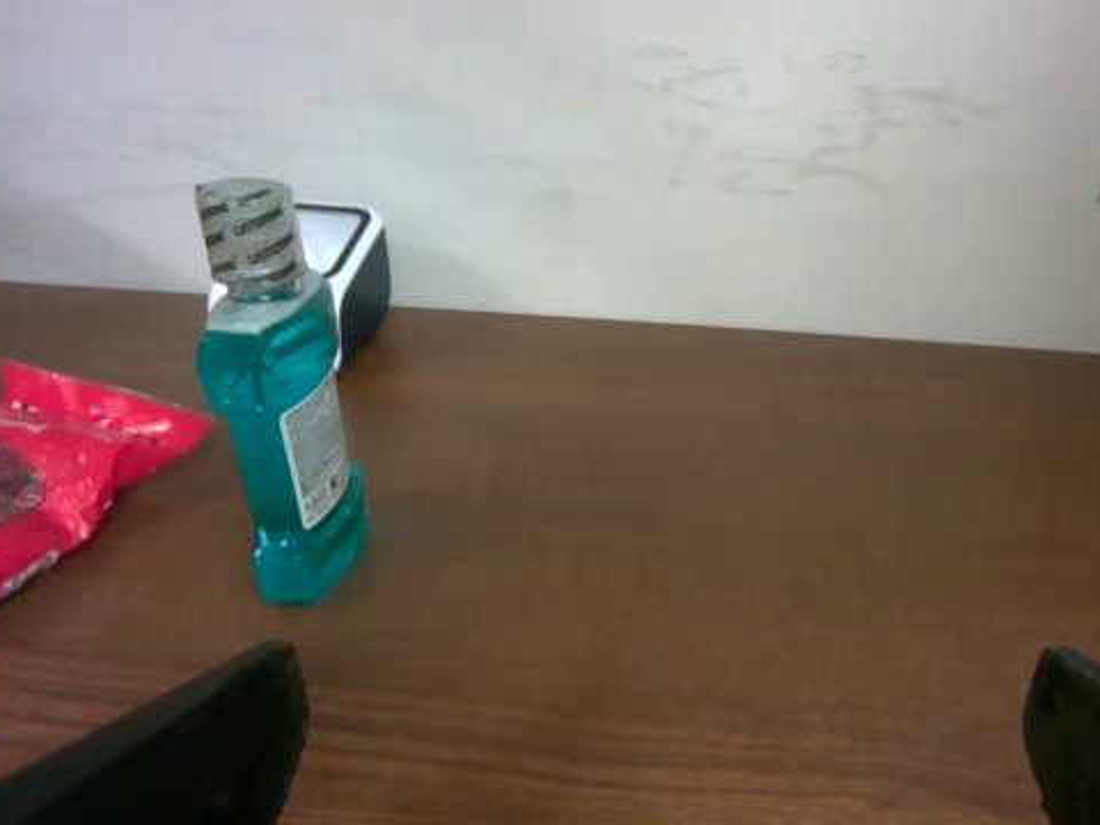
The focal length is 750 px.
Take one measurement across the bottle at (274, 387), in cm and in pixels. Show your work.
Physical span ≈ 17.7 cm
Edges: (240, 179), (309, 600)
Span in the image = √((309 − 240)² + (600 − 179)²) = 427 px
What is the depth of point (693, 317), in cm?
63.6
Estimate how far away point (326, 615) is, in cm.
32.5
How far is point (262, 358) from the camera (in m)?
0.27
